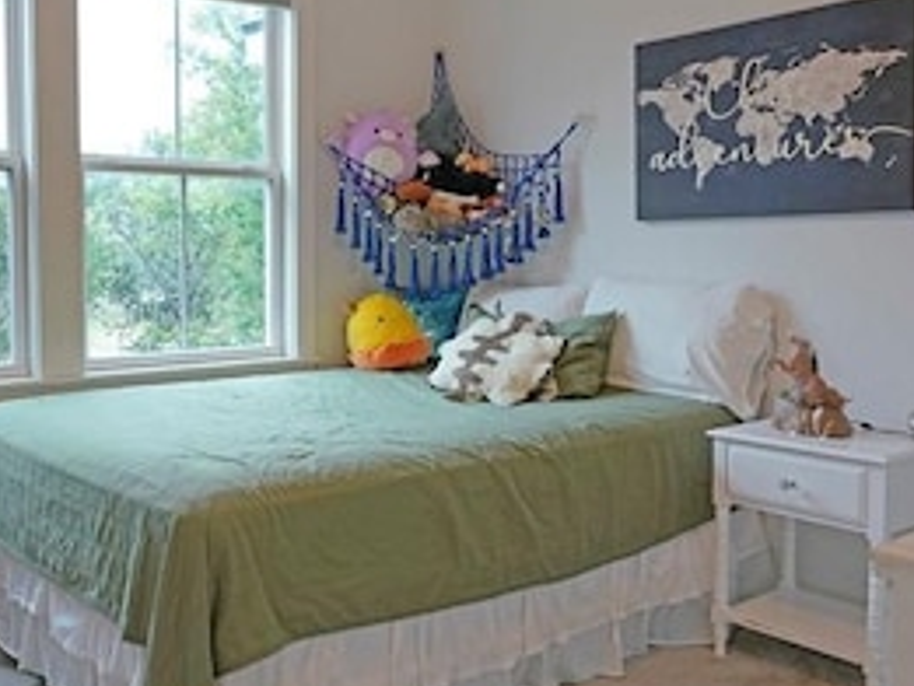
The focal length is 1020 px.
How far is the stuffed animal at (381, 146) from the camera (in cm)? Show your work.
Opposite edges: (334, 146), (418, 147)
Real span: about 32.4 cm
Span in pixels = sqrt((418 - 334)^2 + (147 - 146)^2) = 84 px
Depth = focal length * real span / span in pixels = 1020 * 32.4 / 84 = 393.4 cm
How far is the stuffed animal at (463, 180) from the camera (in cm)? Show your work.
Opposite edges: (414, 183), (500, 183)
Real span: about 33.4 cm
Span in pixels = 500 - 414 = 86 px
Depth = focal length * real span / span in pixels = 1020 * 33.4 / 86 = 396.1 cm
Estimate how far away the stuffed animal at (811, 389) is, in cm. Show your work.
Opposite edges: (807, 340), (807, 436)
Real span: about 25.8 cm
Span in pixels = 436 - 340 = 96 px
Depth = focal length * real span / span in pixels = 1020 * 25.8 / 96 = 274.1 cm
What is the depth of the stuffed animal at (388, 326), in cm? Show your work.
Opposite edges: (345, 338), (429, 339)
Real span: about 31.8 cm
Span in pixels = sqrt((429 - 345)^2 + (339 - 338)^2) = 84 px
Depth = focal length * real span / span in pixels = 1020 * 31.8 / 84 = 386.1 cm
